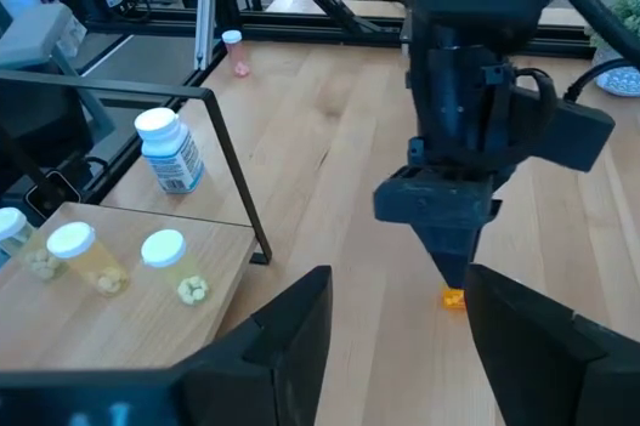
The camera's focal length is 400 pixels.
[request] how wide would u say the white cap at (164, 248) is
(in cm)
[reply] 2.8 cm
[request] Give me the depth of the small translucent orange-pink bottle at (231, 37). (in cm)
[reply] 56.5 cm
